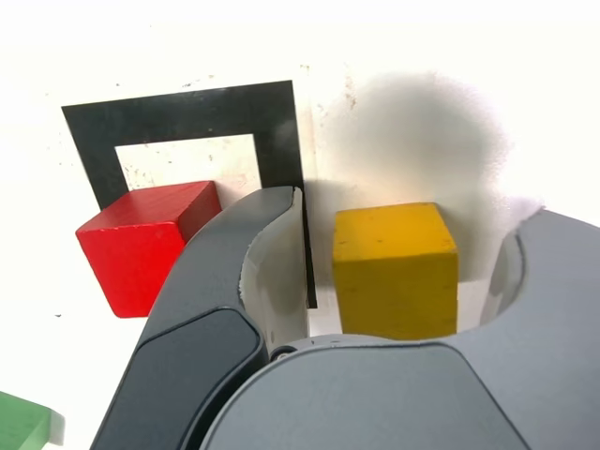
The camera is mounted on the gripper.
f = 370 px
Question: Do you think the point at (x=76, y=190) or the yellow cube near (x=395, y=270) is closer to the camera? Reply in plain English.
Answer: Pretty sure it's the yellow cube near (x=395, y=270).

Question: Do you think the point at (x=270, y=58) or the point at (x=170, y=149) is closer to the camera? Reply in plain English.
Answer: Pretty sure it's the point at (x=270, y=58).

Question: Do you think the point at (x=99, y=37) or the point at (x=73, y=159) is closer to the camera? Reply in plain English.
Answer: Pretty sure it's the point at (x=99, y=37).

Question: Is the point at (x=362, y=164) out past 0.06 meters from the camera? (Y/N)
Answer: Y.

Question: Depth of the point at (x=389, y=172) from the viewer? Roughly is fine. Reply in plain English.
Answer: 0.15 meters or so.

